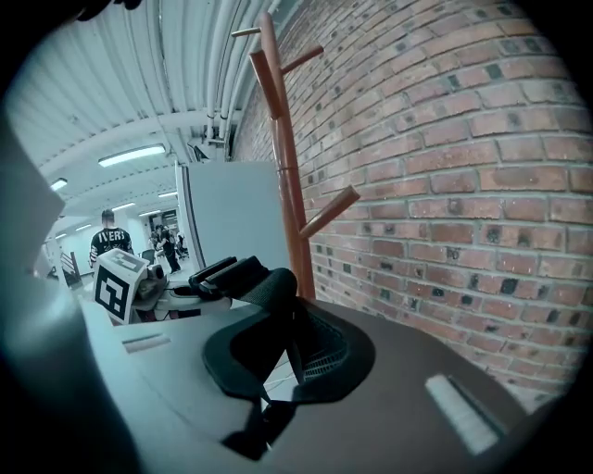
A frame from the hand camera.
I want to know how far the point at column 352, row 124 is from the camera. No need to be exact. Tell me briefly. 38 centimeters, roughly.
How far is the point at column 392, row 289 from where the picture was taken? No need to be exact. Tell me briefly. It's 40 centimeters away.
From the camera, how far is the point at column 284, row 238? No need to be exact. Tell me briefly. Maybe 84 centimeters.
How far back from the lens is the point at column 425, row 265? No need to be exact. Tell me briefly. Close to 30 centimeters.
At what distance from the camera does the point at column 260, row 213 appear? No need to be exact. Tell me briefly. Roughly 75 centimeters from the viewpoint.
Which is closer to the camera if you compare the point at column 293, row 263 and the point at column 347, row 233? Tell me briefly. Closer: the point at column 293, row 263
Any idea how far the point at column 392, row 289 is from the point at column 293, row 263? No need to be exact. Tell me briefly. I'd say 41 centimeters.
